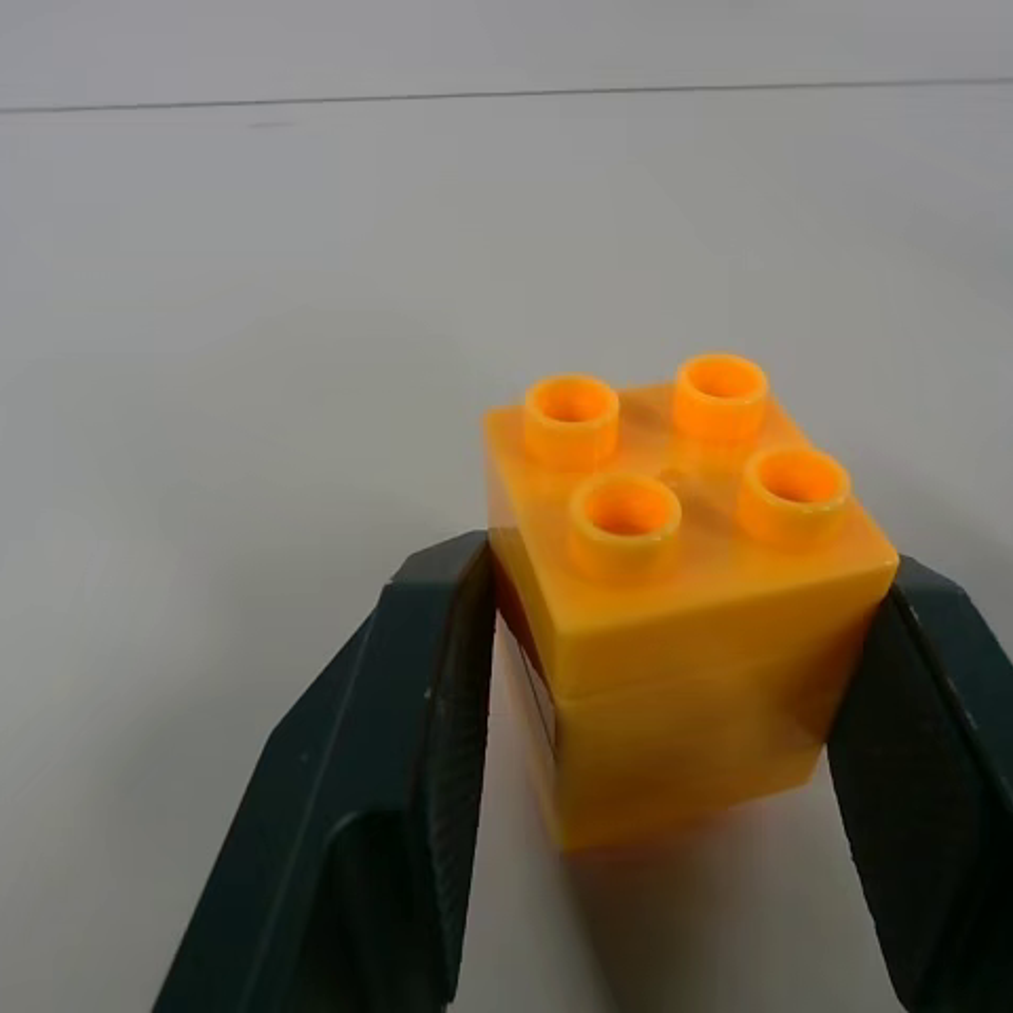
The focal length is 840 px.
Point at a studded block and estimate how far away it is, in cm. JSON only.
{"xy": [676, 615], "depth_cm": 7.0}
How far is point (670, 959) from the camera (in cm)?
8.5
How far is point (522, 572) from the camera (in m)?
0.079
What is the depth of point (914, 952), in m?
0.068
